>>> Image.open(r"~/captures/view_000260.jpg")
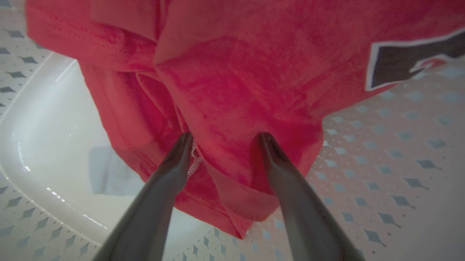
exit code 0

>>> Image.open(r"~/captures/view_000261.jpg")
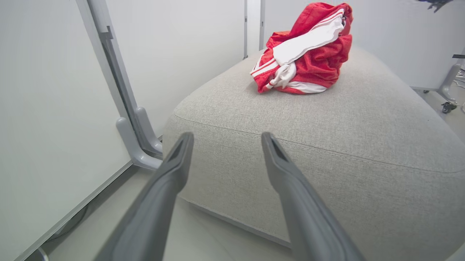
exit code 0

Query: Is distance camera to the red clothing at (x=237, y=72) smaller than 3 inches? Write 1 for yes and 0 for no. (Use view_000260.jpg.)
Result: 0
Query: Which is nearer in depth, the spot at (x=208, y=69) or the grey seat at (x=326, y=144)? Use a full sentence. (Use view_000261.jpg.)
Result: Of the grey seat at (x=326, y=144) and the spot at (x=208, y=69), the one nearer the lens is the grey seat at (x=326, y=144).
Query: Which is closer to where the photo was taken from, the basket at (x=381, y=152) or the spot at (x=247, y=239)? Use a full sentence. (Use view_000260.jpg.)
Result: In the depth comparison of the basket at (x=381, y=152) and the spot at (x=247, y=239), the closer one is the basket at (x=381, y=152).
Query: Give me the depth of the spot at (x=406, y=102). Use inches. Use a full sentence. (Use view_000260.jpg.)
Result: The estimated depth of the spot at (x=406, y=102) from the camera is 4.0 inches.
